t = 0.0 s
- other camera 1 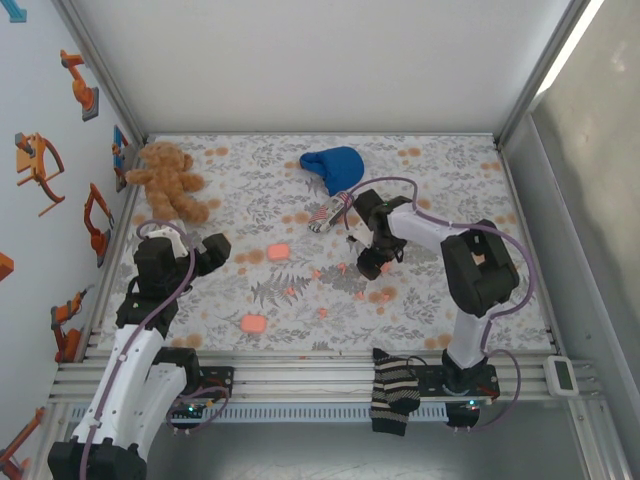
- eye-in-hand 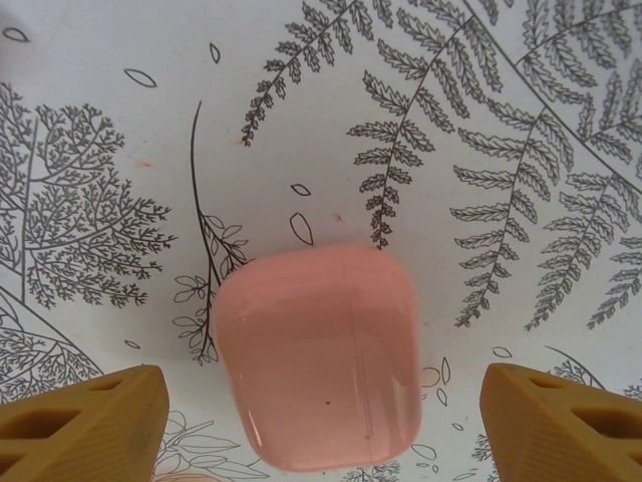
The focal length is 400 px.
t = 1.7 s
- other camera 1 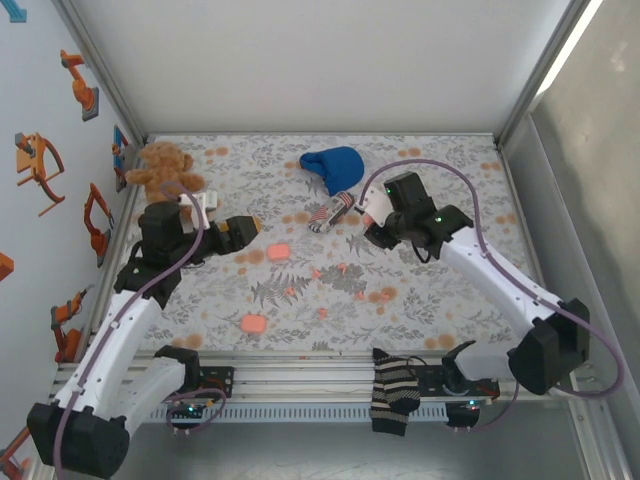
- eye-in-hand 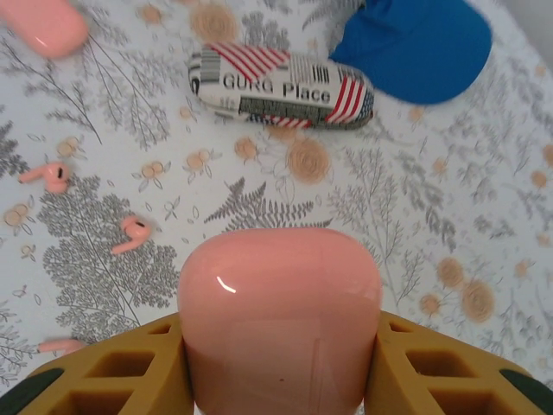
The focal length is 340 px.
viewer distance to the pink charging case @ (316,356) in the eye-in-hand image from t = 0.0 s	8 centimetres.
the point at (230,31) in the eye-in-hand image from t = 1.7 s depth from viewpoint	30 centimetres.
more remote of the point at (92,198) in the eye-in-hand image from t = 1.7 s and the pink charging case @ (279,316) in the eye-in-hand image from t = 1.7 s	The point at (92,198) in the eye-in-hand image from t = 1.7 s.
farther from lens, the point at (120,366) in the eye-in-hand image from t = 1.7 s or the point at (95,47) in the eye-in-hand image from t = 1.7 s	The point at (95,47) in the eye-in-hand image from t = 1.7 s.
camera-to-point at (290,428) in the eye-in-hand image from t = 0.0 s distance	9 centimetres.
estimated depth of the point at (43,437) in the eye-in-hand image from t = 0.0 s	7 centimetres.
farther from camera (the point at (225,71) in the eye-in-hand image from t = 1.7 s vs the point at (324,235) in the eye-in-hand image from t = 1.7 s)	The point at (225,71) in the eye-in-hand image from t = 1.7 s.
